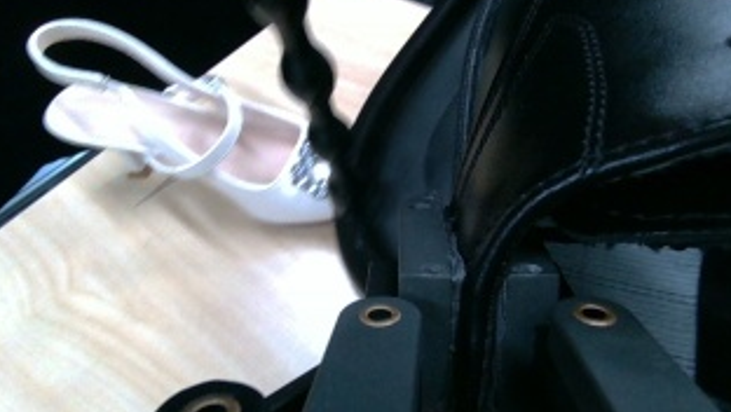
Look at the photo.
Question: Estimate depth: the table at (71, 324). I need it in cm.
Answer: About 33.0 centimetres.

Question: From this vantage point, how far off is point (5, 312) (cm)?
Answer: It's roughly 34.4 centimetres from the lens.

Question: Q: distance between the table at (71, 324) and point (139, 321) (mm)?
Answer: 45 millimetres or so.

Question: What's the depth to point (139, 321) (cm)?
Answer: 32.1 centimetres or so.

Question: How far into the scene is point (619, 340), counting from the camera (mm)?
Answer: I'd estimate 64 millimetres.

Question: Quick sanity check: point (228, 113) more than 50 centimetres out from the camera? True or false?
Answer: false

